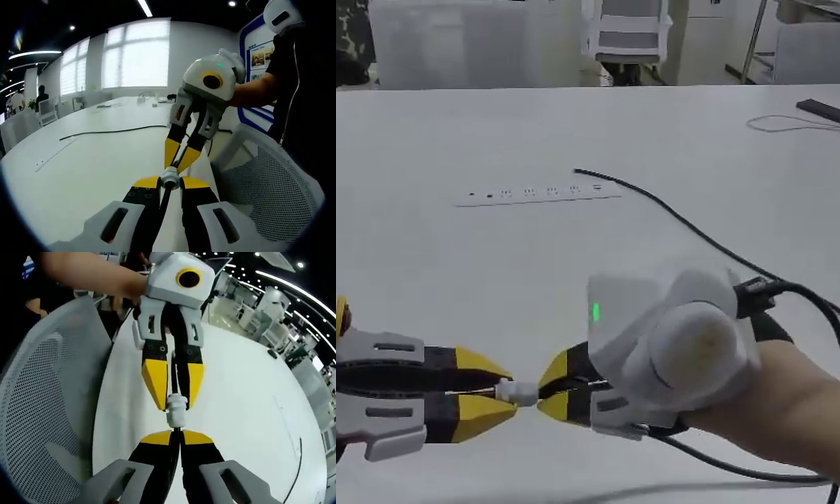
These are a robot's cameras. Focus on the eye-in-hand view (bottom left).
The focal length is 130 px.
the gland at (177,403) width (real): 17 millimeters
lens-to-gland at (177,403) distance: 114 millimeters
